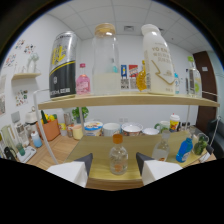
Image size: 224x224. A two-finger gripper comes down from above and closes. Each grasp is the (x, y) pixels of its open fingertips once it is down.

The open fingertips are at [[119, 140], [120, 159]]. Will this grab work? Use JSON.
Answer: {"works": true}

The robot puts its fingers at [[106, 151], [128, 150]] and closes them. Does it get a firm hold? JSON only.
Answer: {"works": true}

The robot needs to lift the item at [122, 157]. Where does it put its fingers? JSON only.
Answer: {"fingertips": [[105, 150], [130, 148]]}

